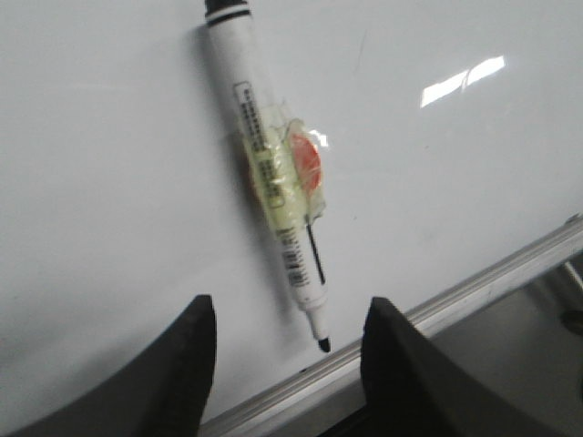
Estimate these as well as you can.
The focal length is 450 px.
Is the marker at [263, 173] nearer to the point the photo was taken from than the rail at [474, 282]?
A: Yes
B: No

A

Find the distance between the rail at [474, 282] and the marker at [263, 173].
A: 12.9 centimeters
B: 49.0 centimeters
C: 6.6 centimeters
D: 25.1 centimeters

A

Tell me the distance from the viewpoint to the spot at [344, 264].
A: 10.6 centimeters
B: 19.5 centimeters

B

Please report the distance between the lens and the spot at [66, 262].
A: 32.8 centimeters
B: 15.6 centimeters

B

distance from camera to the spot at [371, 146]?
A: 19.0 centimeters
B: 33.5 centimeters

A

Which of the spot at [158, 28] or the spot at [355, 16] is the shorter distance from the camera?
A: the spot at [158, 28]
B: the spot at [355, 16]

A

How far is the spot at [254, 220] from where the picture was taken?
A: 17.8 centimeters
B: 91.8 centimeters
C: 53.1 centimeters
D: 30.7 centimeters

A

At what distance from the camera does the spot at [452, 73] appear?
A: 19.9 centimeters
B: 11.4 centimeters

A

